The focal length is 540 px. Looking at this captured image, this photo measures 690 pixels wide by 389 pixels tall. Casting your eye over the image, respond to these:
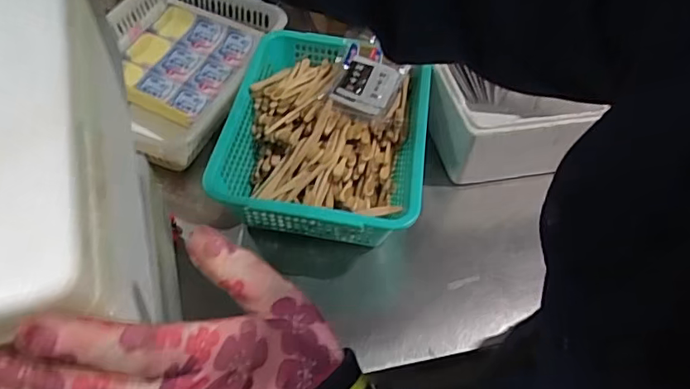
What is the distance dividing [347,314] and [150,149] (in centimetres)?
34.2

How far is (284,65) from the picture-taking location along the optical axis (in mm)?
868

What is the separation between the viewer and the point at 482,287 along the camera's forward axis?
27.70 inches

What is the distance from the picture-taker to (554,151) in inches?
30.80

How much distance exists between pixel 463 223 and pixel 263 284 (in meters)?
0.642

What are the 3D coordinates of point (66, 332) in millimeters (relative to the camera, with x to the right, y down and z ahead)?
(-107, 53, 206)

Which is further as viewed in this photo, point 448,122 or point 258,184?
point 448,122

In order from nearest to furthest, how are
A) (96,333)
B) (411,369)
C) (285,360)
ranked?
(96,333) < (285,360) < (411,369)

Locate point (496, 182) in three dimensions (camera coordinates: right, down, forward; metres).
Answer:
(0.233, -0.018, 0.823)

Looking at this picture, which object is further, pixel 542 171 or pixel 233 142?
pixel 542 171

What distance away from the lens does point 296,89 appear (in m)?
0.789

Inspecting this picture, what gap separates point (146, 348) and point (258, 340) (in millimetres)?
50

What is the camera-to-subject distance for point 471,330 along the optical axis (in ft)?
2.201

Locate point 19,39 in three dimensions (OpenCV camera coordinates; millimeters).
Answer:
(-167, -80, 275)

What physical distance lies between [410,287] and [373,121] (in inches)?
9.31

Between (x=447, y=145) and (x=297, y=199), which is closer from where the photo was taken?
(x=297, y=199)

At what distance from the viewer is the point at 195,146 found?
29.54 inches

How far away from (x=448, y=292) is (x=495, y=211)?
0.211 meters

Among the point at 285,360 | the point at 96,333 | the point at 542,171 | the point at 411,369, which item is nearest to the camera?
the point at 96,333

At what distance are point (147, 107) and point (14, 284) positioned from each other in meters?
0.622

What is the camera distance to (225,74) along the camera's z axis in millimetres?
881

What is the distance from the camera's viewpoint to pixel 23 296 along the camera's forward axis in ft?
0.671

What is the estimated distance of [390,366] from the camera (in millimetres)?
645
